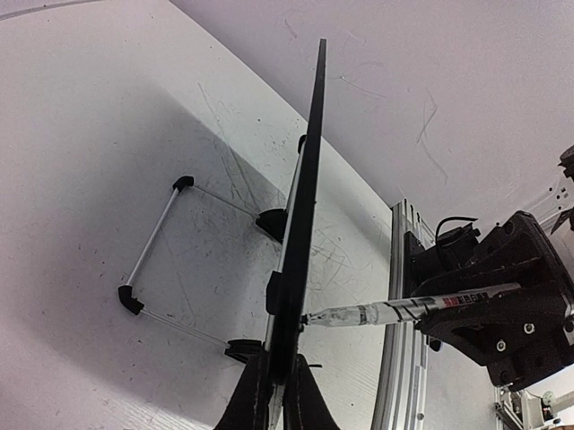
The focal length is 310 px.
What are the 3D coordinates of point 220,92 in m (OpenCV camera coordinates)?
(-0.094, -0.185, 0.455)

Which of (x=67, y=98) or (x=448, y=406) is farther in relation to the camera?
(x=448, y=406)

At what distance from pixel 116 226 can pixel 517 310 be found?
29.0 cm

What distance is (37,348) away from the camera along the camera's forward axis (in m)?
0.15

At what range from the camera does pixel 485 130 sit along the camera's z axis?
520mm

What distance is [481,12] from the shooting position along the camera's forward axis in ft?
1.30

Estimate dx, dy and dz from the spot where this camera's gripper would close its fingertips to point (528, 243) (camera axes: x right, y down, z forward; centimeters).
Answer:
(13.9, -3.3, 3.7)

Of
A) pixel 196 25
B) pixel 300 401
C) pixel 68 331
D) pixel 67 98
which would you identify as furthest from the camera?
pixel 196 25

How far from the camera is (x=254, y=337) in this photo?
27.6 cm

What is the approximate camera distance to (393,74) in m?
0.53

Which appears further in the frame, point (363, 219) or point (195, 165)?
point (363, 219)

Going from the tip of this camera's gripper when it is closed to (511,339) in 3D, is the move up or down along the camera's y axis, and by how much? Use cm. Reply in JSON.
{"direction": "down", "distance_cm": 1.9}

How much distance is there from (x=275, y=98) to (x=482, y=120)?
42.6cm

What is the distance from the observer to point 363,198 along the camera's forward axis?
0.59 m

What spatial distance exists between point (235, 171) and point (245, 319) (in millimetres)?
186

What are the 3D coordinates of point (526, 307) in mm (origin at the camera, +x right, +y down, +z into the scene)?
(118, 47, 108)

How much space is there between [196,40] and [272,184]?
32.9 cm

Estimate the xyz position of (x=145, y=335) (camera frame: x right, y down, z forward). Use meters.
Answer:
(-0.105, 0.099, 0.211)

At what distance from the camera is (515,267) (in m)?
0.13

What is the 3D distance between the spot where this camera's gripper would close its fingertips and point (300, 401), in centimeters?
3.1

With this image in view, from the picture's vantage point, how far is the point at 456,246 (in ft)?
1.46

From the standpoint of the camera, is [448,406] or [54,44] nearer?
[54,44]

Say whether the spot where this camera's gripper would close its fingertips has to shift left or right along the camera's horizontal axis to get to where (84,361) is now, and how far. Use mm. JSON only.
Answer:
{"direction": "left", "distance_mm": 139}

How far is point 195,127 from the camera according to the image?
1.236 ft

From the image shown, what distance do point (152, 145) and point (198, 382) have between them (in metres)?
0.25

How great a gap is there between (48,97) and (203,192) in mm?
208

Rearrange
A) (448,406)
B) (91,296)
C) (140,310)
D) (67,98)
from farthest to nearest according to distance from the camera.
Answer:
(448,406), (67,98), (140,310), (91,296)
